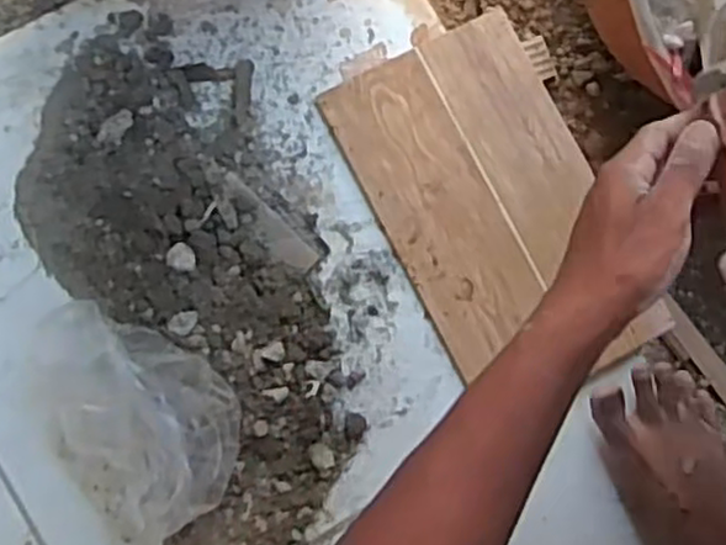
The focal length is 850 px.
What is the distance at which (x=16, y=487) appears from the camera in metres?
0.747

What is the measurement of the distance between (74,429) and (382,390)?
9.30 inches

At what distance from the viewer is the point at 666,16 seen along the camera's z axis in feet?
2.505

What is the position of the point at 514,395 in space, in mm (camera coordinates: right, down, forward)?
(79, 62, 429)

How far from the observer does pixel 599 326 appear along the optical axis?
43.6cm

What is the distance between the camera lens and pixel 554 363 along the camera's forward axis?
17.02 inches

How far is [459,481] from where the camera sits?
1.370ft

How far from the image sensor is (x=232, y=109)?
2.468ft

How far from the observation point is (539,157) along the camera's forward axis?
2.406 feet

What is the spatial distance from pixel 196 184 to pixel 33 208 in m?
0.134

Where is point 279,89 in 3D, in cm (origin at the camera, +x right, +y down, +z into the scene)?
(-6.9, -16.1, 75.4)

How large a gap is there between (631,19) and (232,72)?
1.175 ft

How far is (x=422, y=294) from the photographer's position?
73.3 cm

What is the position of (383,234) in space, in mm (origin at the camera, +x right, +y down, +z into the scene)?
(22, -33, 736)

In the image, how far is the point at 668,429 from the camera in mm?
695

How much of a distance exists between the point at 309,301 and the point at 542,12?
430 millimetres

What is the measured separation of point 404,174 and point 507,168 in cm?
9.0

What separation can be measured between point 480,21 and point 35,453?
51.6 cm
